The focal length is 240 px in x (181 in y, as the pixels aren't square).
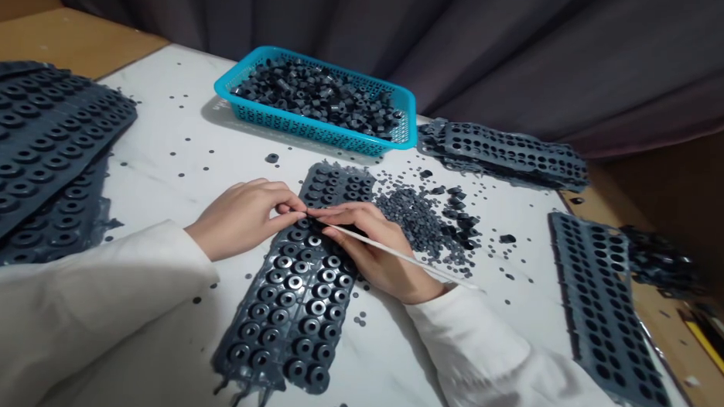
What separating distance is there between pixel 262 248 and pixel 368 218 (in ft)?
0.374

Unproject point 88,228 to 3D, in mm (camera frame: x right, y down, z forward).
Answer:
(-240, 32, 180)

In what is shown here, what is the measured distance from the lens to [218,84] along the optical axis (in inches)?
9.57

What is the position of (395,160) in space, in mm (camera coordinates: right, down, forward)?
(53, -94, 395)

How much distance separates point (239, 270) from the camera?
22.5 cm

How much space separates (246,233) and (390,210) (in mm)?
190

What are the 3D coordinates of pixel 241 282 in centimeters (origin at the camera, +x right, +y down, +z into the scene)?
(-11.1, 9.5, 22.2)

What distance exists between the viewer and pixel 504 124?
51.8 cm

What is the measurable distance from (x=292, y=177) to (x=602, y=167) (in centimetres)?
71.0

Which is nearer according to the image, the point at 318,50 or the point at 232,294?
the point at 232,294

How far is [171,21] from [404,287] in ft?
1.979

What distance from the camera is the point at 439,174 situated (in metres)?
0.417

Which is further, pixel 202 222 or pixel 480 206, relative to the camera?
pixel 480 206

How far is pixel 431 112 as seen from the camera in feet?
1.611

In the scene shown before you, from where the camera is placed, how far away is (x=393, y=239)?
241 millimetres

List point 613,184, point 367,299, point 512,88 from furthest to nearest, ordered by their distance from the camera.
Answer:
point 613,184 → point 512,88 → point 367,299

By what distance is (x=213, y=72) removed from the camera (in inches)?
12.71

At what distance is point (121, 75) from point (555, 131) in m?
0.768

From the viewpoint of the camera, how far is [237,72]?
0.272m

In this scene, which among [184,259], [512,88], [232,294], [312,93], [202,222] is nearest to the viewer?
[184,259]

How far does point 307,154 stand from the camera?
1.055ft

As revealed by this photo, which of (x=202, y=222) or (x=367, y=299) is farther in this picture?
(x=367, y=299)

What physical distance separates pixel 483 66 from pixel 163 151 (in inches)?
19.71
